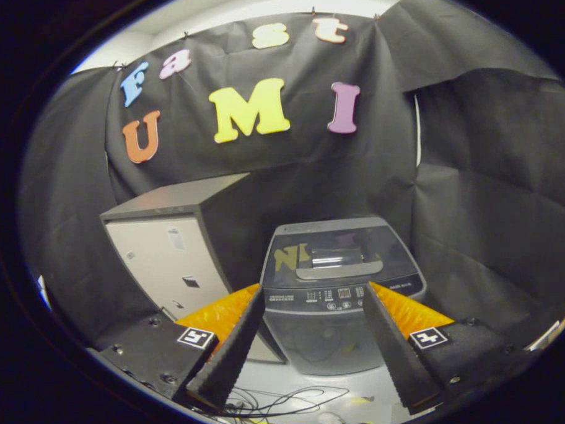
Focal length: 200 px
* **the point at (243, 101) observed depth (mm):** 762
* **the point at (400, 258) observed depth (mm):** 444
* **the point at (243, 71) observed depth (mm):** 700
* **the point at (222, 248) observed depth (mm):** 402
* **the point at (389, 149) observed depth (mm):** 811
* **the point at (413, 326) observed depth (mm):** 69
